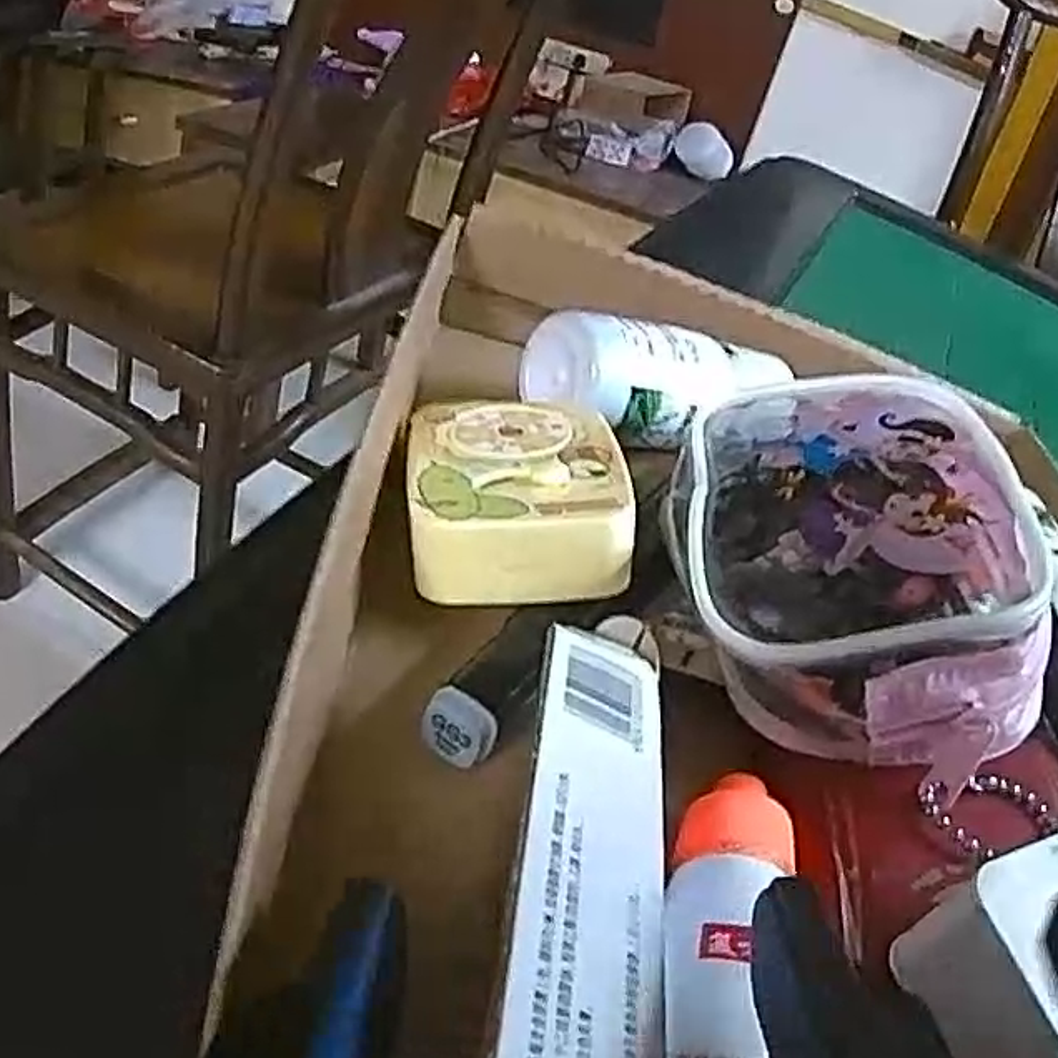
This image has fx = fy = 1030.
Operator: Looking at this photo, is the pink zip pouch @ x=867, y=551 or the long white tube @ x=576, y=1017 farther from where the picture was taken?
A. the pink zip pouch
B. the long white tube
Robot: A
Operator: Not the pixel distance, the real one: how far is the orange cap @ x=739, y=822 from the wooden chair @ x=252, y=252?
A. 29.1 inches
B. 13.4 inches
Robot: A
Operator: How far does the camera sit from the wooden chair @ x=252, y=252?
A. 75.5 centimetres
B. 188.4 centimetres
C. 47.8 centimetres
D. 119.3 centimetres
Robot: A
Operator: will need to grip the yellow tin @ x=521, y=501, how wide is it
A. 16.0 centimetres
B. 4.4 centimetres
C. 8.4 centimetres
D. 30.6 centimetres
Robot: B
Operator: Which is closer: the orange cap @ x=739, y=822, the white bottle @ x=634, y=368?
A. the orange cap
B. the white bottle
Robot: A
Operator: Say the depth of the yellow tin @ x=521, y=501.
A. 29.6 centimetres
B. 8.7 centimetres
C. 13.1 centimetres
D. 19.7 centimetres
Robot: D
